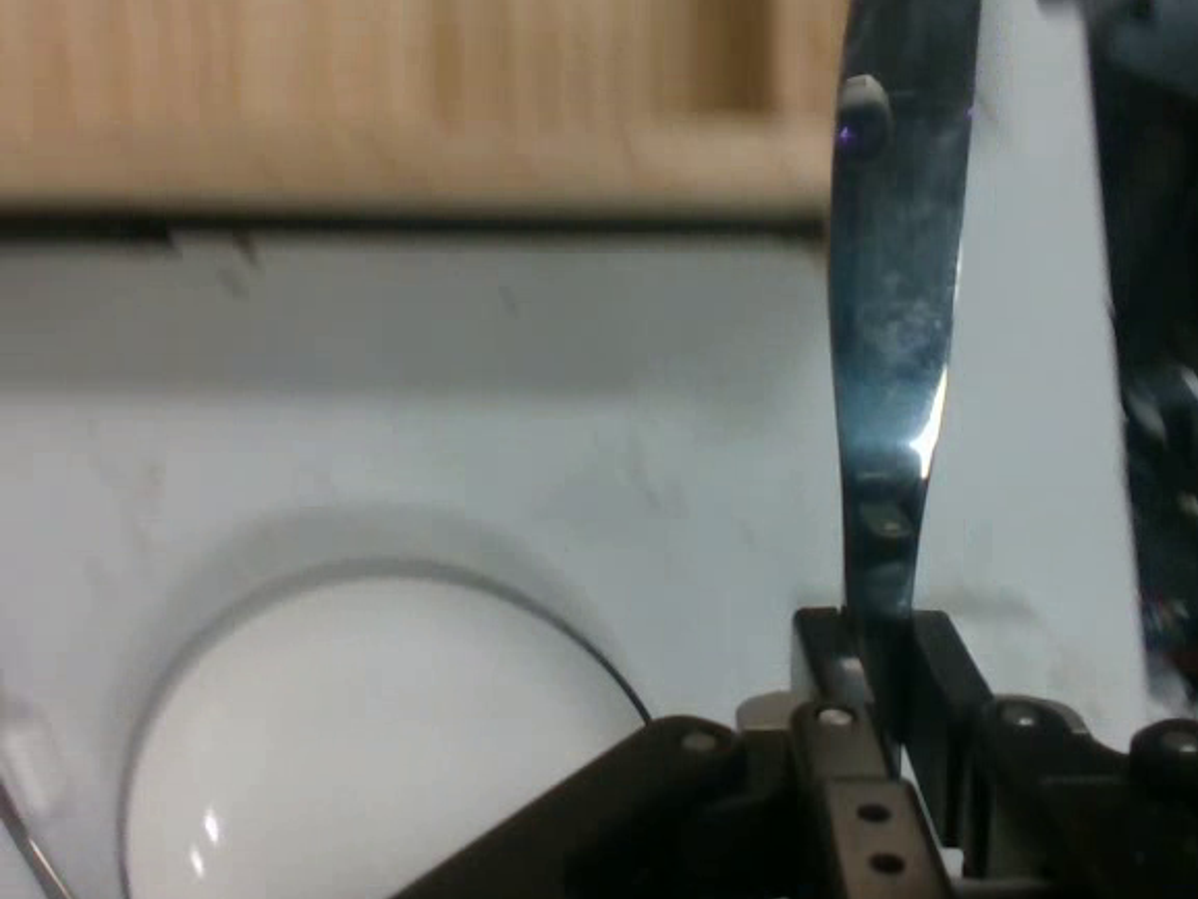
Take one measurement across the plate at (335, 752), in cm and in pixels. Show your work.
Actual size ≈ 15.9 cm
Opposite edges: (127, 891), (528, 598)
Size in pixels = √((528 - 127)² + (891 - 598)²) = 497 px
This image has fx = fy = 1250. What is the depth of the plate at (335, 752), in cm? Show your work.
Depth = focal length · actual size / size in pixels = 1250 · 15.9 / 497 = 40.0 cm
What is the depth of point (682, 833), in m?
0.127
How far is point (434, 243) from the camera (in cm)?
40.5
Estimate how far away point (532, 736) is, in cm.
41.4
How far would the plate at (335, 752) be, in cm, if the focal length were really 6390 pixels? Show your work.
Depth = focal length · actual size / size in pixels = 6390 · 15.9 / 497 = 204.4 cm
